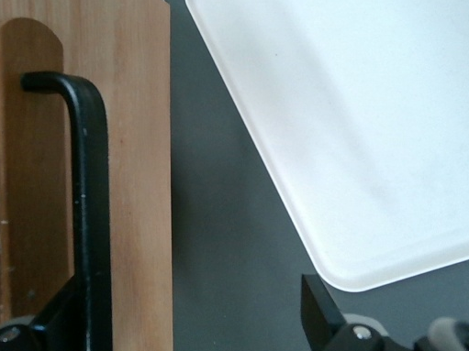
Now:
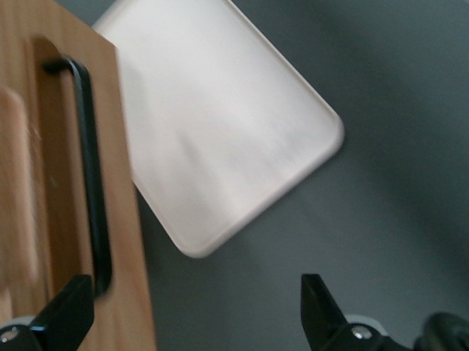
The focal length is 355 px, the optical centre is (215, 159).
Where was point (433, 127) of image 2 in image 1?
out of view
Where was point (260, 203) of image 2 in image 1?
[464, 247]
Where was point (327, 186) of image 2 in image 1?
out of view
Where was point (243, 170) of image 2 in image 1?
[448, 193]
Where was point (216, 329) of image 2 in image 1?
out of view
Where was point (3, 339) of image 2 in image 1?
on the gripper
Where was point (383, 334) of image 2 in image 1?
on the gripper
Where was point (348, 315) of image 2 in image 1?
on the gripper
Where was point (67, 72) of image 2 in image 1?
moved
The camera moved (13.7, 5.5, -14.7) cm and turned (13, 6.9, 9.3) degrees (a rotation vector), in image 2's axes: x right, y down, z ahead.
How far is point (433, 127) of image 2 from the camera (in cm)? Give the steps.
Same point in image 1: out of view, so can't triangulate
Estimated depth: about 39.5 cm
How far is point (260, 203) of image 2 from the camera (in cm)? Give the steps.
Same point in image 1: (464, 247)
Lens distortion: small
Without the rotation = (464, 247) rotated by (-13, -6.9, -9.3) degrees = (436, 289)
Shift in x = 436 - 260 = 176 px
Pixels from centre = 436 - 215 = 221 px
Depth = (focal length * move right - pixels from centre * move ahead) / shift = (355 * 13.7 - 221 * (-14.7)) / 176 = (4863.5 - (-3248.7)) / 176 = 8112.2 / 176 = 46.1 cm
